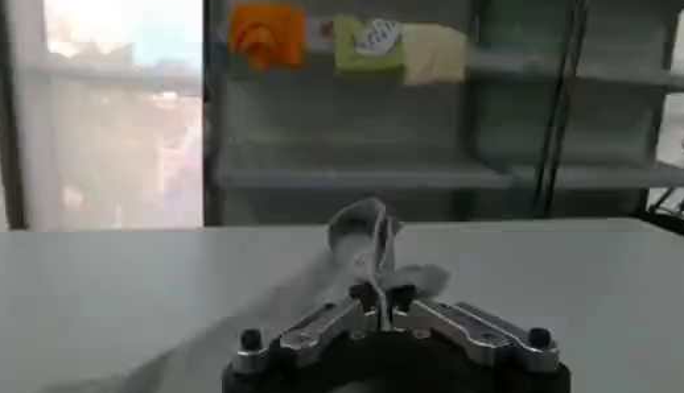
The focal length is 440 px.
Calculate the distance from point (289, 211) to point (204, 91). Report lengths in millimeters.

roughly 674 millimeters

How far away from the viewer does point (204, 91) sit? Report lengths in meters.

roughly 0.988 meters

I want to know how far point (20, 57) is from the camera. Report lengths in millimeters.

roughly 1498 millimeters

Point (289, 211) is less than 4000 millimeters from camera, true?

yes

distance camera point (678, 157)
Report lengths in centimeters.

roughly 200.6 centimeters

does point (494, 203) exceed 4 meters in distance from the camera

no

